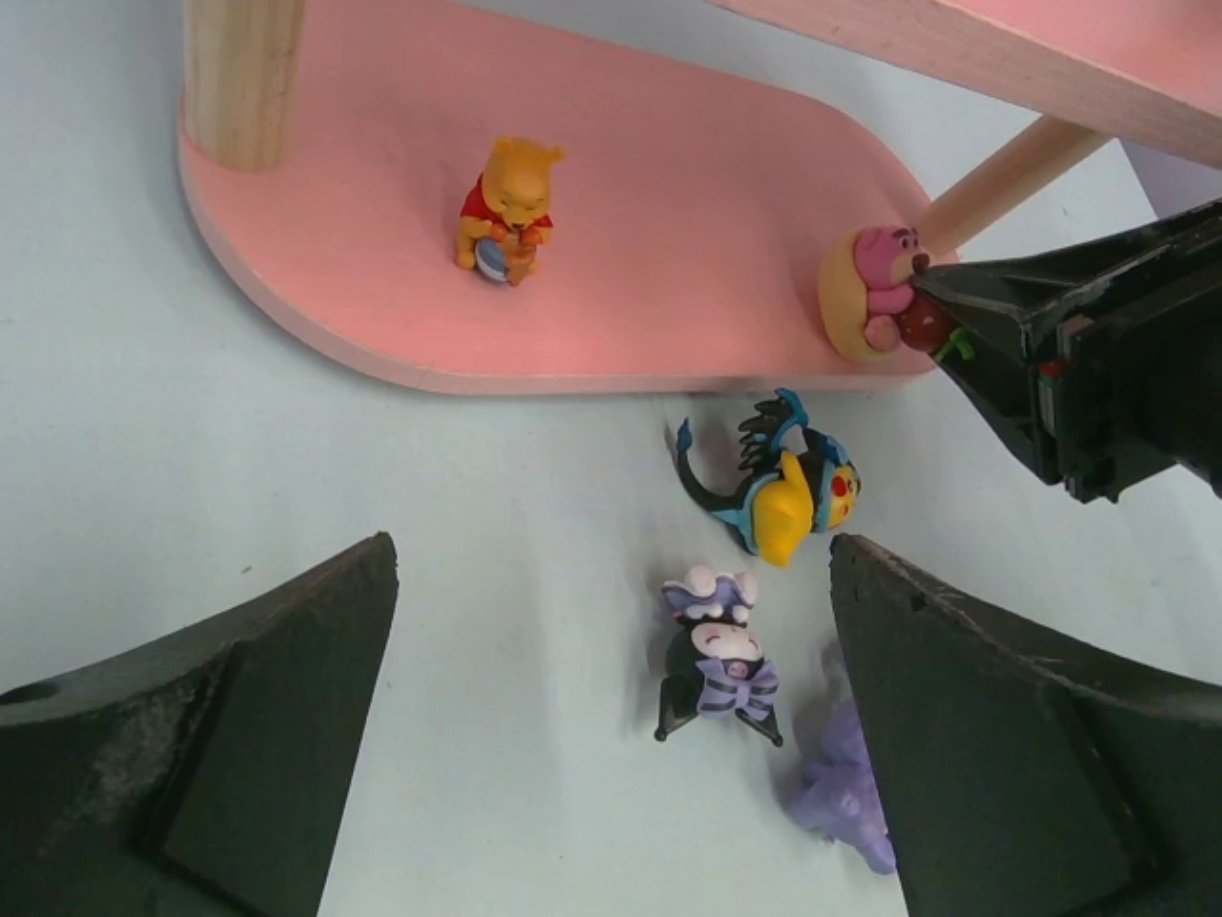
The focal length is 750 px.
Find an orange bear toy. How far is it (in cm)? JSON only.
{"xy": [506, 207], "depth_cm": 24.6}
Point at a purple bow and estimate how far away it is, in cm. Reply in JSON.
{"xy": [737, 686], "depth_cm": 25.6}
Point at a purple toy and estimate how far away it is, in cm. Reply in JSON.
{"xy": [841, 784], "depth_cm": 26.6}
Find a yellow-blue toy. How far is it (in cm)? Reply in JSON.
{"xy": [793, 488], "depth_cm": 30.0}
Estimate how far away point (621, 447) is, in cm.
30.8
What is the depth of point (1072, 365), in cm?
23.8
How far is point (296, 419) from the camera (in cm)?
25.0
